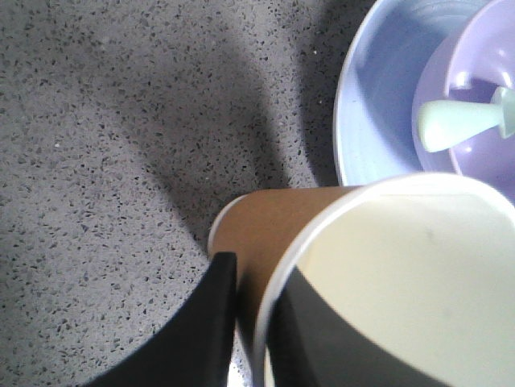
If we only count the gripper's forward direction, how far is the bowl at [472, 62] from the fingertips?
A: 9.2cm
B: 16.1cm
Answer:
B
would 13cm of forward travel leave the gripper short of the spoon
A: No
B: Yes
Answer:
A
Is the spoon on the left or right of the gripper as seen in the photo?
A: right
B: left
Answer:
A
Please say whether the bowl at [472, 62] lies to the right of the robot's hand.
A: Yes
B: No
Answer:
A
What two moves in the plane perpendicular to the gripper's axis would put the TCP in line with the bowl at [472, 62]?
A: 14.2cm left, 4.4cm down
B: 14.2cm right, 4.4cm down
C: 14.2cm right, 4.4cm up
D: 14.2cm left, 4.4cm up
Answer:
C
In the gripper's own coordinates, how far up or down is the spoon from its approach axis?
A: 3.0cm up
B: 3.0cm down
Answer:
A
